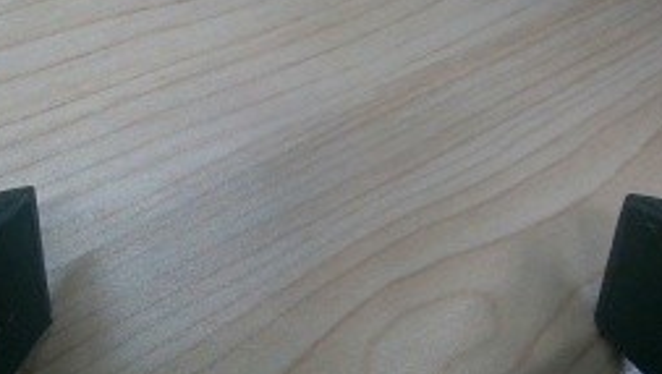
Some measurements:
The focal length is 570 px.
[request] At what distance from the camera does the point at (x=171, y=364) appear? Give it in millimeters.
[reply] Around 92 millimeters.
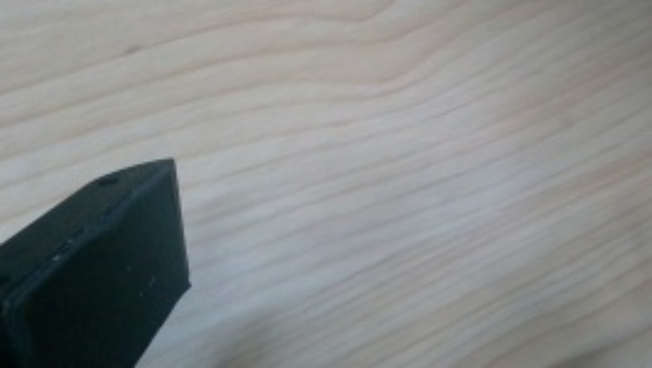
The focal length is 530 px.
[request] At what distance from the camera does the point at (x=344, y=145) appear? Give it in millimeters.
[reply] Around 139 millimeters.
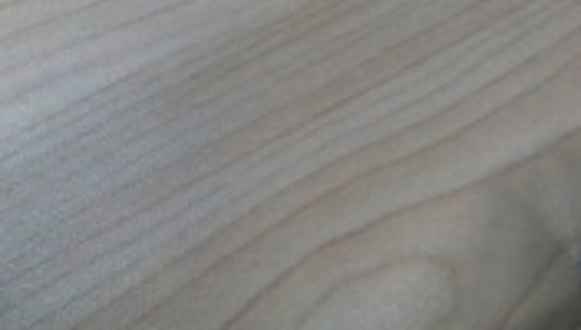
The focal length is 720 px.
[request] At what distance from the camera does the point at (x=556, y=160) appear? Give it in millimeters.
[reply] Around 112 millimeters.
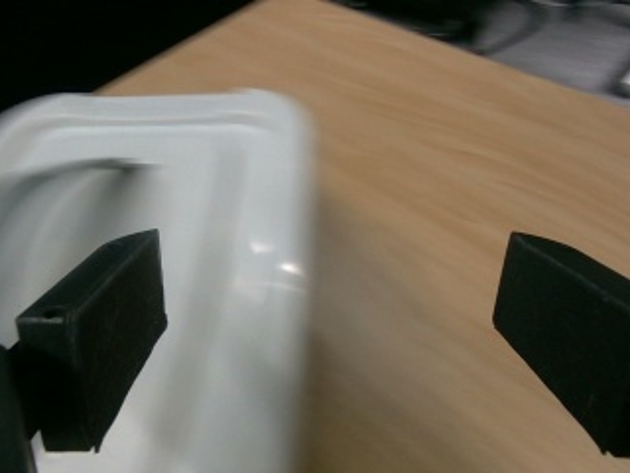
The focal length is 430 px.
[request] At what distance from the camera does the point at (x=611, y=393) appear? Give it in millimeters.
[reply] Around 71 millimeters.
